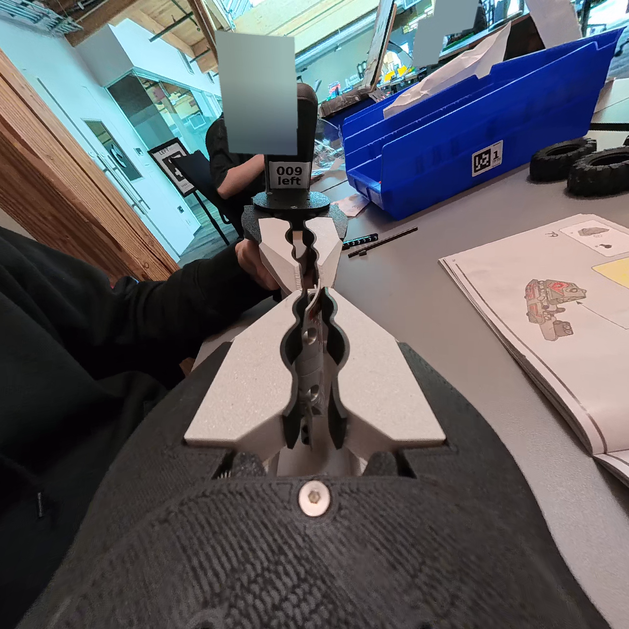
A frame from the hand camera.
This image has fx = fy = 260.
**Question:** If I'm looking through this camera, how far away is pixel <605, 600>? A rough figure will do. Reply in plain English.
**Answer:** Looks like 9 cm.

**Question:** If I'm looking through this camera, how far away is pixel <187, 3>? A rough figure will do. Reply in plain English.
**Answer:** Looks like 418 cm.

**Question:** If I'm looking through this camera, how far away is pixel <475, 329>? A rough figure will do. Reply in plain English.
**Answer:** Looks like 20 cm.

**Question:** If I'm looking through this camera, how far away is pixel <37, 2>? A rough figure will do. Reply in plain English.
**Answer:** Looks like 298 cm.

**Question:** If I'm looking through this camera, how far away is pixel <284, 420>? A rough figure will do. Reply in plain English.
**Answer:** Looks like 7 cm.

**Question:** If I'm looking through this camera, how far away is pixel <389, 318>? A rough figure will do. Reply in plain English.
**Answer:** Looks like 24 cm.

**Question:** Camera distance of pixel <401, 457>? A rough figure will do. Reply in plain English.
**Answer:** 6 cm, roughly.

